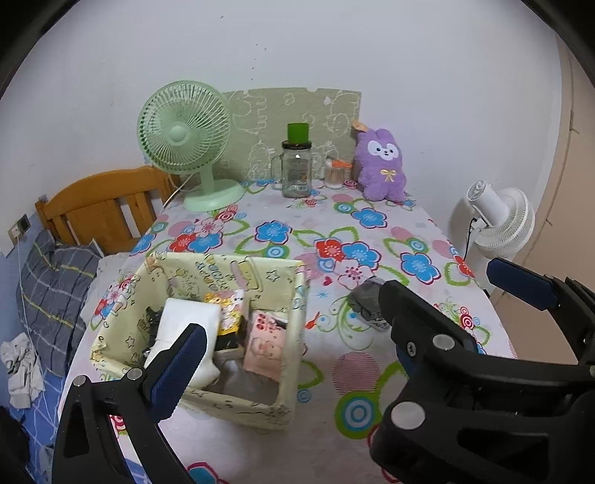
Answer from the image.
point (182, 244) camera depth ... 42.5 centimeters.
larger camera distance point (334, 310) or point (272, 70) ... Point (272, 70).
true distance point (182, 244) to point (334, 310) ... 32.7 centimeters.
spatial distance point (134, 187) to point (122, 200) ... 11.3 centimeters.
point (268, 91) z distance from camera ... 49.6 centimeters.
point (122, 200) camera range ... 64.4 centimeters.
